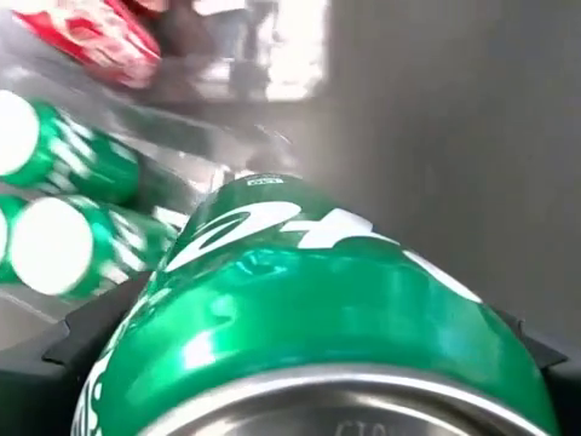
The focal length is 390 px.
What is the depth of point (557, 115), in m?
0.28
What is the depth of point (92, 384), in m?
0.06
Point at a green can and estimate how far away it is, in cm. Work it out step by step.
Location: (29, 144)
Opposite edges: (41, 190), (65, 112)
Span in pixels = √((65 - 41)² + (190 - 112)²) = 82 px
True span ≈ 5.8 cm
Depth = focal length × true span / span in pixels = 390 × 5.8 / 82 = 27.6 cm
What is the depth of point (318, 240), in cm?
7.2
